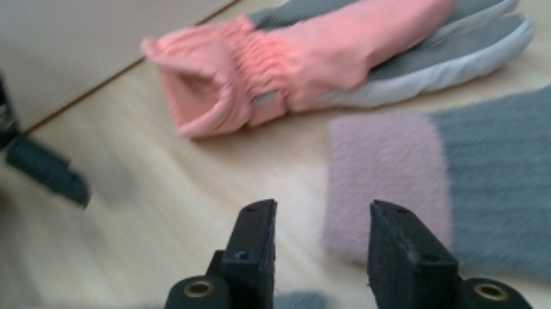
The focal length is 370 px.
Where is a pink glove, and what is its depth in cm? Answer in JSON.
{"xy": [244, 75], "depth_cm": 18.8}
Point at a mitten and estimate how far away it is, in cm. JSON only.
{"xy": [514, 169], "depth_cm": 16.5}
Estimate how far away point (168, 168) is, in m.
0.22
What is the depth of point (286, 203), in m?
0.19
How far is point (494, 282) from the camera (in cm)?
7.0
